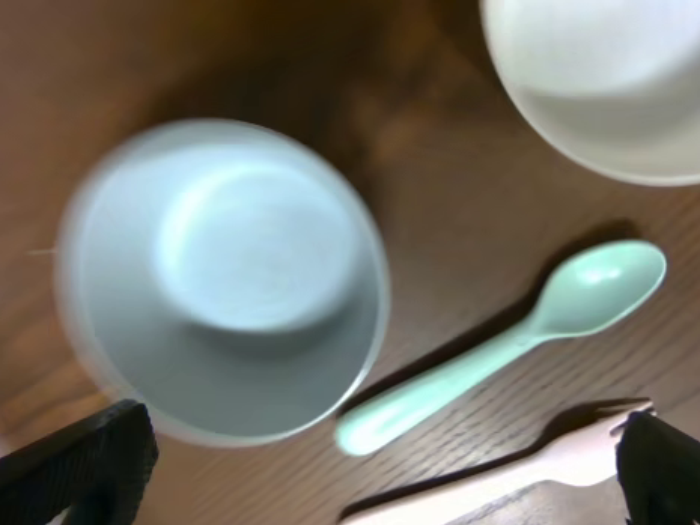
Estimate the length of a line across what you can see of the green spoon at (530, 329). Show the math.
Physical size ≈ 16.3 cm
Edge pixels: (340, 448), (658, 249)
Size in the image = √((658 − 340)² + (448 − 249)²) = 375 px
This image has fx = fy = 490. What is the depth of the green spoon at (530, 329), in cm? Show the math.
Distance from the camera = focal length × physical size / size in the image = 490 × 16.3 / 375 = 21.3 cm
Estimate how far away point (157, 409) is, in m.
0.194
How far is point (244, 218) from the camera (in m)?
0.220
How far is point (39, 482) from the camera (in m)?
0.068
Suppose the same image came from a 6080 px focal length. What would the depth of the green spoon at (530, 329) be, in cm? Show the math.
Distance from the camera = focal length × physical size / size in the image = 6080 × 16.3 / 375 = 264.3 cm
